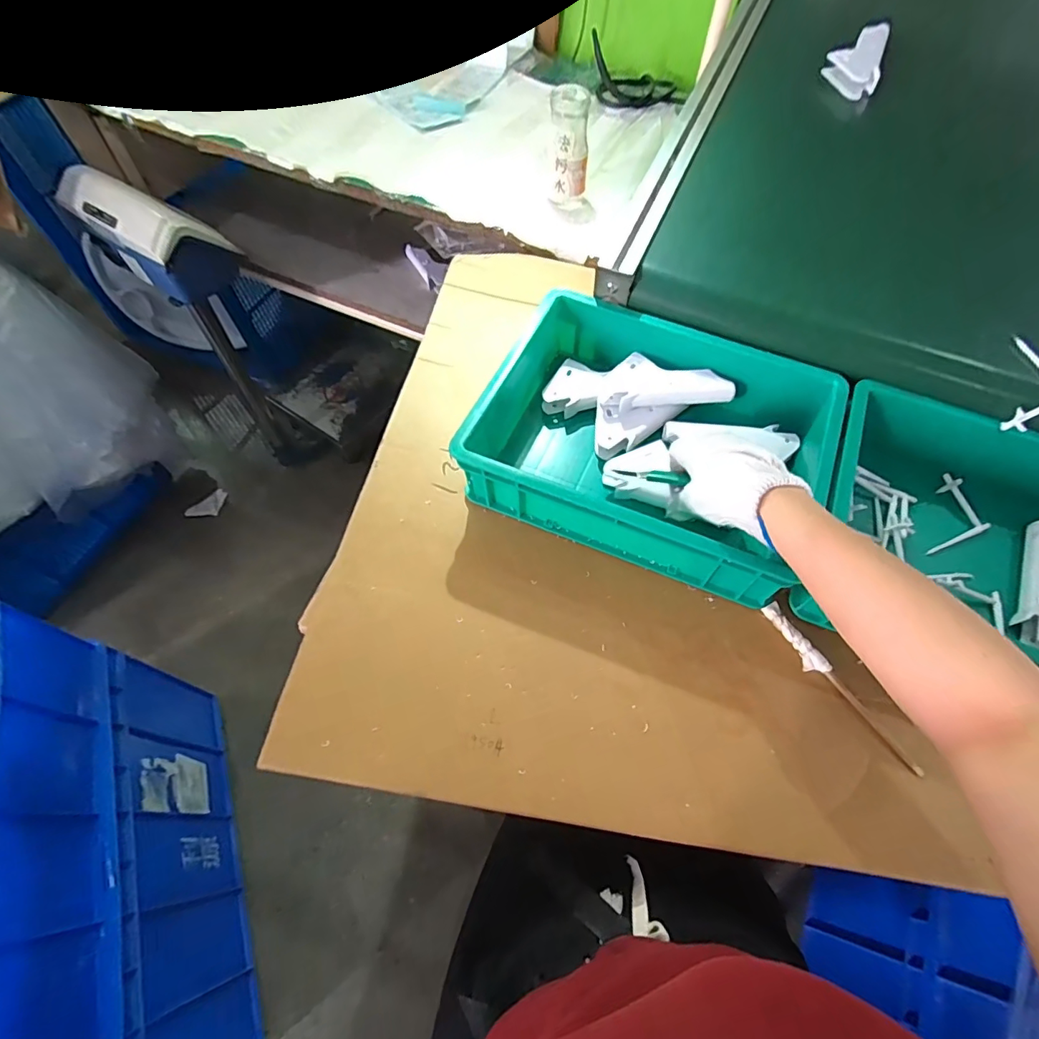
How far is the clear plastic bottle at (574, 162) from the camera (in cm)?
70.9
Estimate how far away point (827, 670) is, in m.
0.457
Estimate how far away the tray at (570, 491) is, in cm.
53.5
